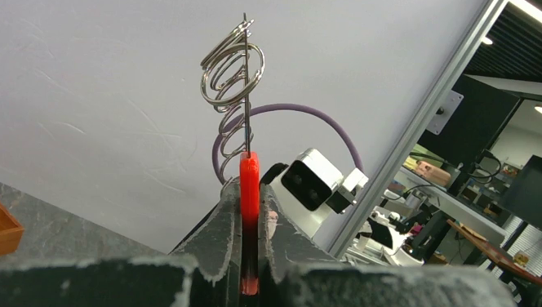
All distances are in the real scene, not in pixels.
straight-line distance pixel [157, 195] to pixel [405, 38] ... 25 in
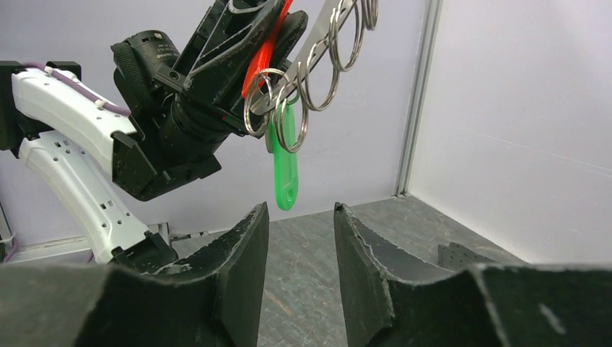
straight-line distance pixel [593, 74] to pixel [421, 254] ... 18 in
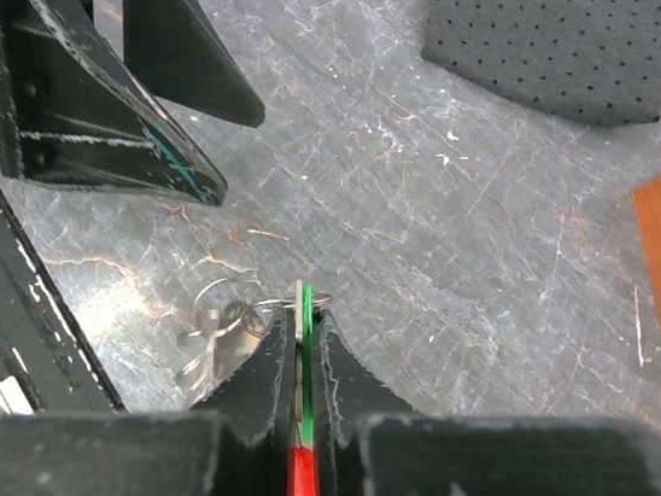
straight-line distance pixel [297, 121] to pixel [602, 374] ... 13 in
